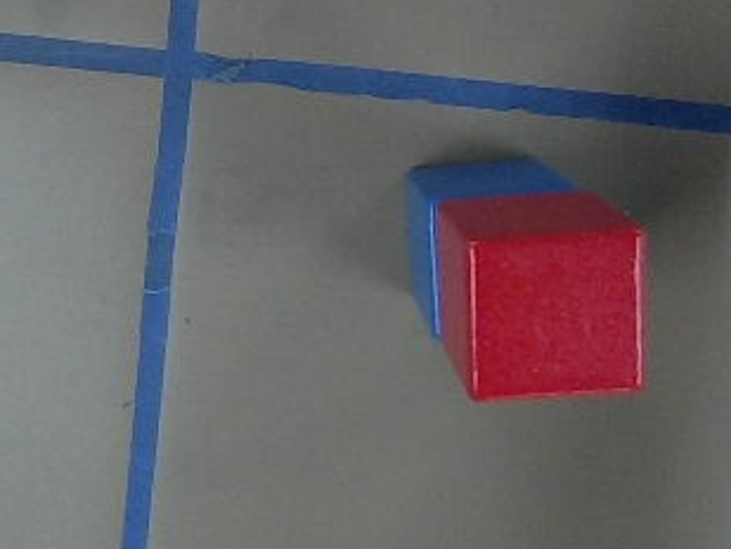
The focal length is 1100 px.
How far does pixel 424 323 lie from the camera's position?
41.8 cm

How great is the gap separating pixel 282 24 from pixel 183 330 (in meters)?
0.119

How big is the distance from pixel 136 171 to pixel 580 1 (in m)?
0.168

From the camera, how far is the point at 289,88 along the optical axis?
0.388 m

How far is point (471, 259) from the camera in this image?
0.312 m

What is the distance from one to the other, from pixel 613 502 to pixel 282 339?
144 mm

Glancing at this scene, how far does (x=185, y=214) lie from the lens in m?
0.396

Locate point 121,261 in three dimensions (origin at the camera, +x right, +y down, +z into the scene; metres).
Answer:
(-0.089, -0.005, 0.399)

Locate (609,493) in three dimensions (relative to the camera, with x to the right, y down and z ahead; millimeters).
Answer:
(92, 84, 445)

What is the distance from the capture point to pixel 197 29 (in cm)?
37.8

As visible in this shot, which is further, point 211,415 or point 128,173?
point 211,415

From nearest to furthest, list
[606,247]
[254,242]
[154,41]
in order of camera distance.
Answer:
[606,247], [154,41], [254,242]

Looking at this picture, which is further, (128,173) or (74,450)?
(74,450)

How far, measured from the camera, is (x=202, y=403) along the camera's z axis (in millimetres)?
418

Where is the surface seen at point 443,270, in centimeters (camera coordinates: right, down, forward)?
(2.4, -0.1, 34.6)

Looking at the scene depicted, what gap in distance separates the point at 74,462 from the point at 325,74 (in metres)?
0.176

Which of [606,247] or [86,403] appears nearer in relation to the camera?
[606,247]

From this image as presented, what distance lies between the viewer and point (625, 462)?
1.452 feet

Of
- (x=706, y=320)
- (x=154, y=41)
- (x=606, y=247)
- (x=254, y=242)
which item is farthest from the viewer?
(x=706, y=320)

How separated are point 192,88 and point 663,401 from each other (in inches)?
8.37

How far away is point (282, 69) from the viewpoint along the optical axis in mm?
385

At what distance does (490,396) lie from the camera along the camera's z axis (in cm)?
32.2

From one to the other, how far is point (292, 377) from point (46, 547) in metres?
0.119
